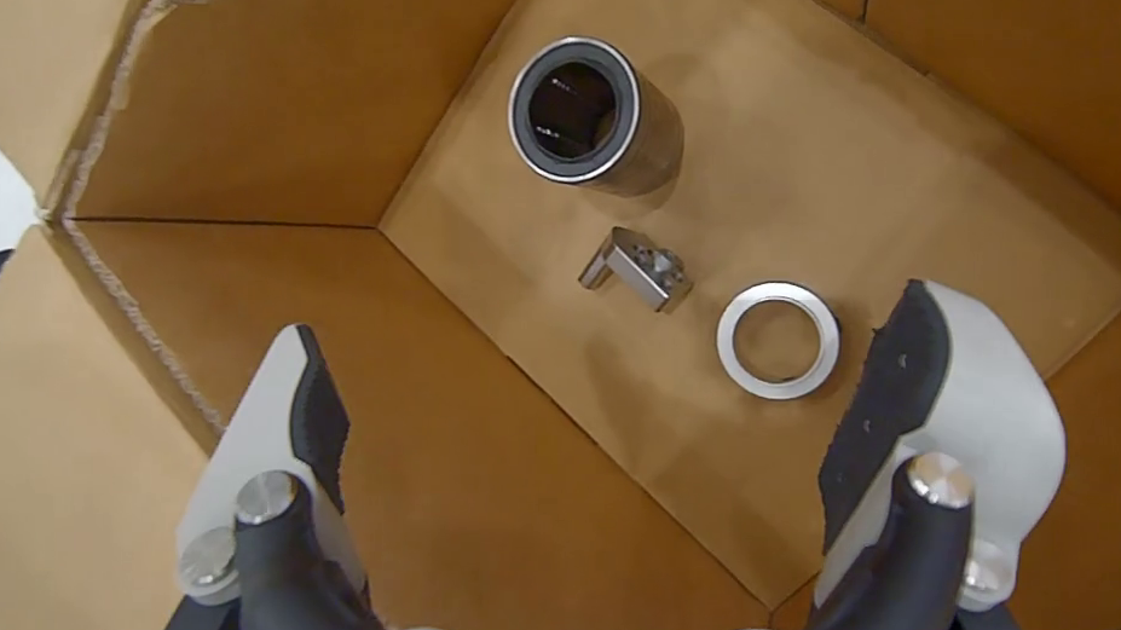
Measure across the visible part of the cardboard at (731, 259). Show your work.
Physical size ~ 21.7 cm
Edges: (594, 438), (889, 55)
Size in pixels = sqrt((889 - 594)**2 + (438 - 55)**2) = 483 px
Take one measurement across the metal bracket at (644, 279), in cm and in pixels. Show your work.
Physical size ~ 4.2 cm
Edges: (597, 251), (678, 299)
Size in pixels = sqrt((678 - 597)**2 + (299 - 251)**2) = 94 px
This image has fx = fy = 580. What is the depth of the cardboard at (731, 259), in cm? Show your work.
Depth = focal length * physical size / size in pixels = 580 * 21.7 / 483 = 26.1 cm
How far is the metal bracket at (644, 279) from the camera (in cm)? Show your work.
Depth = focal length * physical size / size in pixels = 580 * 4.2 / 94 = 25.9 cm
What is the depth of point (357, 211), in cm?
30.5
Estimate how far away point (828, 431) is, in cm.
25.2
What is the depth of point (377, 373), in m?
0.230
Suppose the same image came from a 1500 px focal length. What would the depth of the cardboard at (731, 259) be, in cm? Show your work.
Depth = focal length * physical size / size in pixels = 1500 * 21.7 / 483 = 67.4 cm
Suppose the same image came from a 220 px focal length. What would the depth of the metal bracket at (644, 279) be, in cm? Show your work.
Depth = focal length * physical size / size in pixels = 220 * 4.2 / 94 = 9.8 cm
